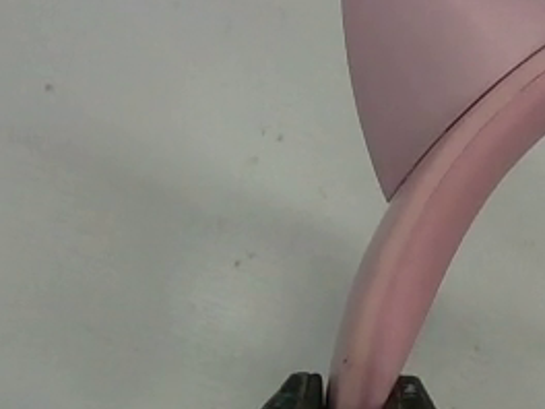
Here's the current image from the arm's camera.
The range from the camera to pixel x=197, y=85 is 14.0 inches.
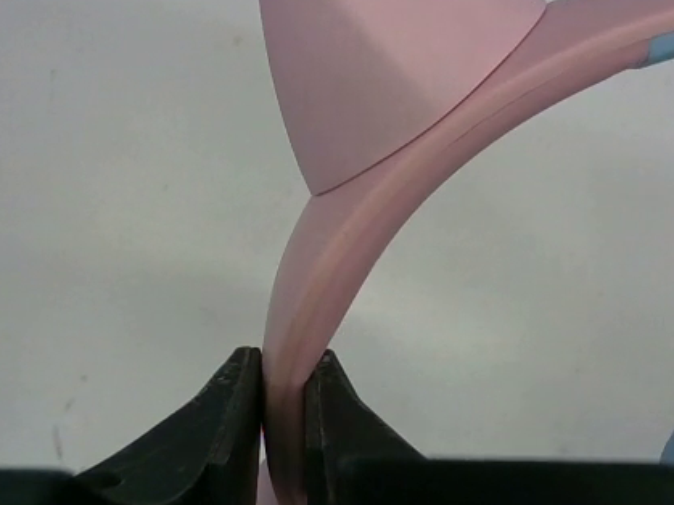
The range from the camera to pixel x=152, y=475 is 2.9 inches.
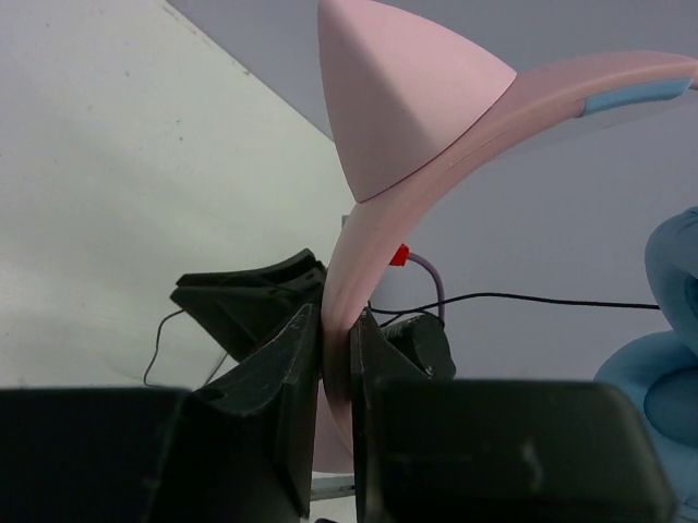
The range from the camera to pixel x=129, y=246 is 22.0 inches.
